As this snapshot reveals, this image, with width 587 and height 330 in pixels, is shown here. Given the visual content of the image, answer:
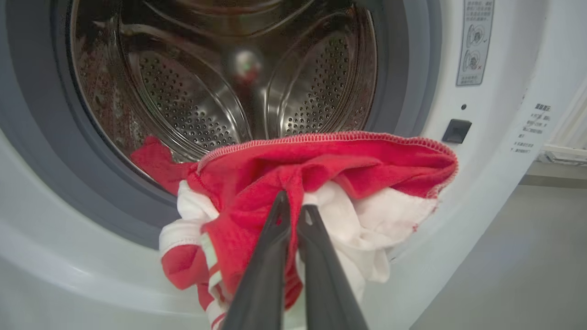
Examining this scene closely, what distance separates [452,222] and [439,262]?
67 mm

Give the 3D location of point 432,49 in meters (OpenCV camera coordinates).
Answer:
(0.097, -0.077, 0.154)

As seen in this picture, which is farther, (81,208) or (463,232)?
(463,232)

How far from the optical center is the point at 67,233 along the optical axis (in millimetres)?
185

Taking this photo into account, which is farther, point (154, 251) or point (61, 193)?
point (154, 251)

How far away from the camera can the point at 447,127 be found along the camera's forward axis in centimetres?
18.7

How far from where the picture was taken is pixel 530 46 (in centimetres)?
15.0

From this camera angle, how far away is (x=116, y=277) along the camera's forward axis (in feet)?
0.712

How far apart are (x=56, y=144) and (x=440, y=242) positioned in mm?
359

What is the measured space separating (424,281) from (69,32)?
1.458 ft

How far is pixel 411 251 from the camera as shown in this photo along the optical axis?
9.39 inches

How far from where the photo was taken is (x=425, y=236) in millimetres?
230

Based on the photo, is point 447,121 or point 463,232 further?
point 463,232

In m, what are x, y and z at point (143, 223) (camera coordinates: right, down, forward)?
(-0.137, 0.059, 0.204)

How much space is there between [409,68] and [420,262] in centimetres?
21.2

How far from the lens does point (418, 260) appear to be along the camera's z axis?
24.9 centimetres

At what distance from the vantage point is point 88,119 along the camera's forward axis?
0.202 metres

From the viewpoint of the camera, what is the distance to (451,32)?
15.1 cm

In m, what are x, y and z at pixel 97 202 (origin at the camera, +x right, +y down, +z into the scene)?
(-0.165, 0.036, 0.184)

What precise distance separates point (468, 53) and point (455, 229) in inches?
6.73

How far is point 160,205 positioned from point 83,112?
0.110 meters
